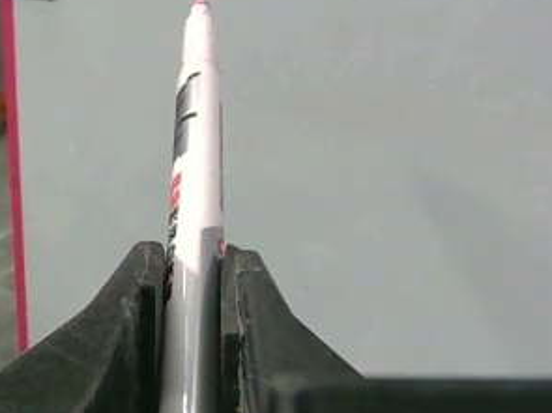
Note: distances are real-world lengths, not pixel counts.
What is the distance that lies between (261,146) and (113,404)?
254 millimetres

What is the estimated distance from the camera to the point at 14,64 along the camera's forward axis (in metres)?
0.358

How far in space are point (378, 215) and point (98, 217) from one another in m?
0.133

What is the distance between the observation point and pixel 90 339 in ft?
0.327

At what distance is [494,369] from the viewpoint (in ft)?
1.081

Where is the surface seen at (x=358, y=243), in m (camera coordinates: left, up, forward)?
(-0.032, -0.015, 0.331)

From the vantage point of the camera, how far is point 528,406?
1.40 inches

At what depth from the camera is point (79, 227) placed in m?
0.379

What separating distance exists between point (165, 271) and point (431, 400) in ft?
0.340

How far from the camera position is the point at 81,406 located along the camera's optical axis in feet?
0.253

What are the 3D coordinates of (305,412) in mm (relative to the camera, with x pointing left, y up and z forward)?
(-1, -9, 37)

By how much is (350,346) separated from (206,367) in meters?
0.233

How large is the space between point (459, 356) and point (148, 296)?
0.775ft

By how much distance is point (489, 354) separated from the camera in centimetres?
32.7

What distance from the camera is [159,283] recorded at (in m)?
0.128

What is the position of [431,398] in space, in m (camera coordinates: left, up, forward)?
(-0.007, -0.008, 0.036)

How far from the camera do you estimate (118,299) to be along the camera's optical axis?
0.377 ft
